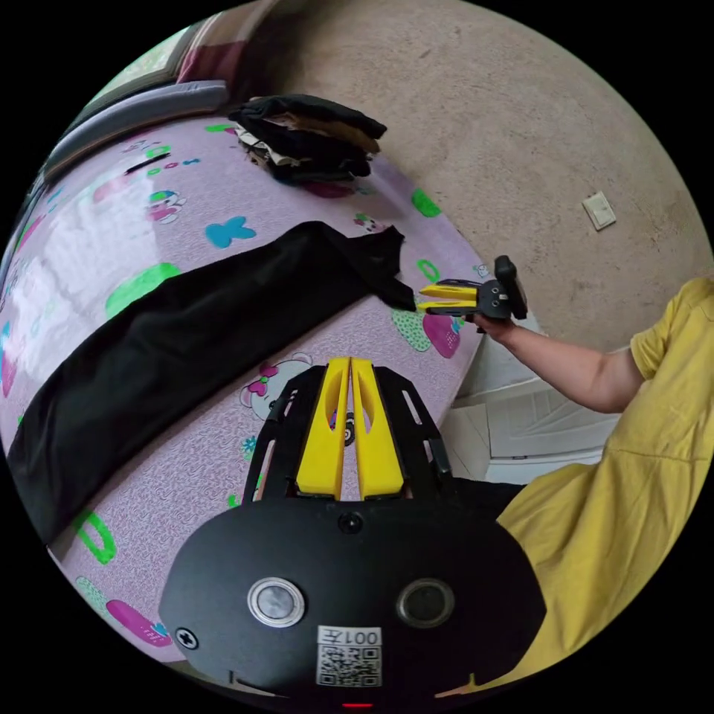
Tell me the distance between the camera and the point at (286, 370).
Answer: 11.7 in.
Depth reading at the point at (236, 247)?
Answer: 12.4 in.
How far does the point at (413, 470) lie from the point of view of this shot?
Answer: 2.6 in.
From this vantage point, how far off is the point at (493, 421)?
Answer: 63.8 in.
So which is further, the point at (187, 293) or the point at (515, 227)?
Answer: The point at (515, 227).
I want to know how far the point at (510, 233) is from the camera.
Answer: 20.5 in.
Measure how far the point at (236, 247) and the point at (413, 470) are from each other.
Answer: 17.0 in.
